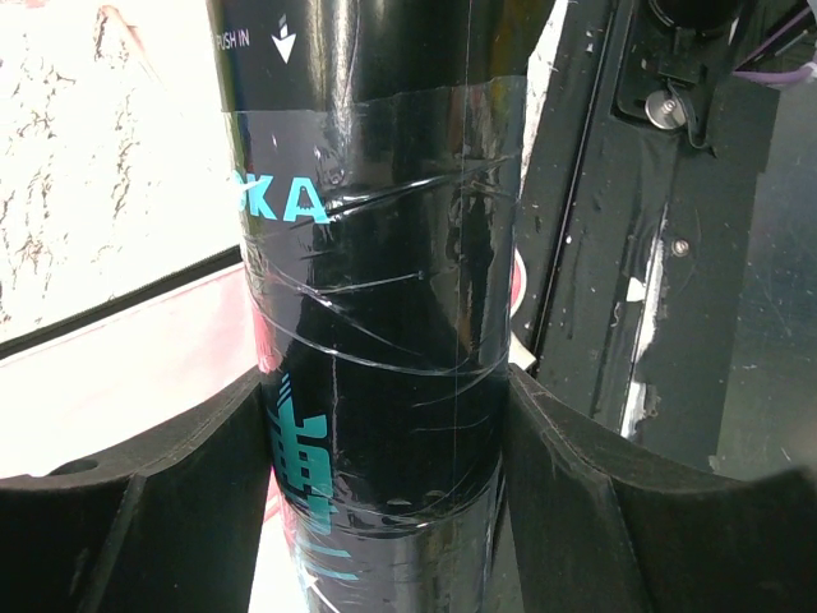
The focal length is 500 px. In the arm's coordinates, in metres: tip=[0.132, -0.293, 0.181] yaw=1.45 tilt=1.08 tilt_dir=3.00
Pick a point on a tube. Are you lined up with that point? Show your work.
Tube: at (383, 256)
Where the gripper would land if it went straight down: (390, 375)
Error right in the picture ≈ -0.001 m
Error up in the picture ≈ 0.018 m
Picture right, in the arm's axes = (cos(yaw), sin(yaw)) = (cos(1.45), sin(1.45)) = (0.121, 0.993)
Picture up, in the arm's axes = (-sin(yaw), cos(yaw)) = (-0.993, 0.121)
Move = error right × picture right + error up × picture up = -0.001 × (0.121, 0.993) + 0.018 × (-0.993, 0.121) = (-0.018, 0.001) m
Target = tip + move = (0.132, -0.293) + (-0.018, 0.001) = (0.114, -0.292) m
Length of the move = √((-0.018)² + 0.001²) = 0.018 m
Lined up (within 0.02 m)? 0.018 < 0.02, so yes
